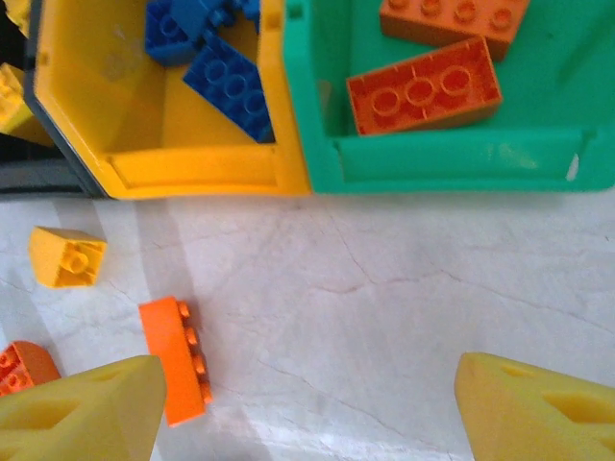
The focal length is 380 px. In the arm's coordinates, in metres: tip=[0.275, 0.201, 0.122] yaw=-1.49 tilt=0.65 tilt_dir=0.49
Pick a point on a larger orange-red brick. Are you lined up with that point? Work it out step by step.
Larger orange-red brick: at (447, 86)
Going straight down, the gripper lands at: (369, 325)
Offset right in the image ~ 0.043 m
Offset up in the image ~ 0.111 m
Image right, in the arm's axes = (cos(yaw), sin(yaw)) = (cos(-1.49), sin(-1.49)) = (0.081, -0.997)
Image up, in the arm's axes = (-sin(yaw), cos(yaw)) = (0.997, 0.081)
Move = offset right * image right + offset up * image up = 0.043 * (0.081, -0.997) + 0.111 * (0.997, 0.081) = (0.114, -0.034) m
Goal = tip + move = (0.275, 0.201) + (0.114, -0.034) = (0.389, 0.167) m
Length of the move = sqrt(0.114**2 + (-0.034)**2) = 0.119 m
Lined up (within 0.02 m)? 0.119 >= 0.02, so no
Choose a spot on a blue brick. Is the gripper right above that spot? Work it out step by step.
Blue brick: at (221, 74)
Going straight down, the gripper lands at: (369, 325)
Offset right in the image ~ -0.073 m
Offset up in the image ~ 0.137 m
Image right, in the arm's axes = (cos(yaw), sin(yaw)) = (cos(-1.49), sin(-1.49)) = (0.081, -0.997)
Image up, in the arm's axes = (-sin(yaw), cos(yaw)) = (0.997, 0.081)
Move = offset right * image right + offset up * image up = -0.073 * (0.081, -0.997) + 0.137 * (0.997, 0.081) = (0.131, 0.084) m
Goal = tip + move = (0.275, 0.201) + (0.131, 0.084) = (0.406, 0.285) m
Length of the move = sqrt(0.131**2 + 0.084**2) = 0.156 m
Lined up (within 0.02 m)? 0.156 >= 0.02, so no
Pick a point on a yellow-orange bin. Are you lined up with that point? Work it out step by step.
Yellow-orange bin: at (146, 134)
Going straight down, the gripper lands at: (369, 325)
Offset right in the image ~ -0.127 m
Offset up in the image ~ 0.112 m
Image right, in the arm's axes = (cos(yaw), sin(yaw)) = (cos(-1.49), sin(-1.49)) = (0.081, -0.997)
Image up, in the arm's axes = (-sin(yaw), cos(yaw)) = (0.997, 0.081)
Move = offset right * image right + offset up * image up = -0.127 * (0.081, -0.997) + 0.112 * (0.997, 0.081) = (0.101, 0.136) m
Goal = tip + move = (0.275, 0.201) + (0.101, 0.136) = (0.376, 0.337) m
Length of the move = sqrt(0.101**2 + 0.136**2) = 0.169 m
Lined up (within 0.02 m)? 0.169 >= 0.02, so no
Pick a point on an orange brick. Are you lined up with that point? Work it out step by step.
Orange brick: at (438, 23)
Going straight down, the gripper lands at: (369, 325)
Offset right in the image ~ 0.041 m
Offset up in the image ~ 0.142 m
Image right, in the arm's axes = (cos(yaw), sin(yaw)) = (cos(-1.49), sin(-1.49)) = (0.081, -0.997)
Image up, in the arm's axes = (-sin(yaw), cos(yaw)) = (0.997, 0.081)
Move = offset right * image right + offset up * image up = 0.041 * (0.081, -0.997) + 0.142 * (0.997, 0.081) = (0.145, -0.029) m
Goal = tip + move = (0.275, 0.201) + (0.145, -0.029) = (0.420, 0.172) m
Length of the move = sqrt(0.145**2 + (-0.029)**2) = 0.148 m
Lined up (within 0.02 m)? 0.148 >= 0.02, so no
